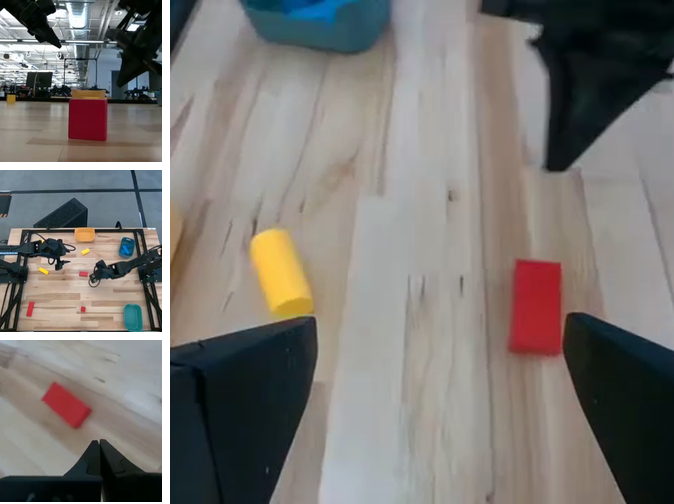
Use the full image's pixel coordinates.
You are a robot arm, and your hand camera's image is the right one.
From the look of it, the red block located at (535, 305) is 28.7 cm from the camera.
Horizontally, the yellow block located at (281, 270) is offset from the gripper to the left.
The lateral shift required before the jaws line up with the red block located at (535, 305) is 7.7 cm to the right.
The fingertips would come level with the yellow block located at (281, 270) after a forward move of 19.1 cm.
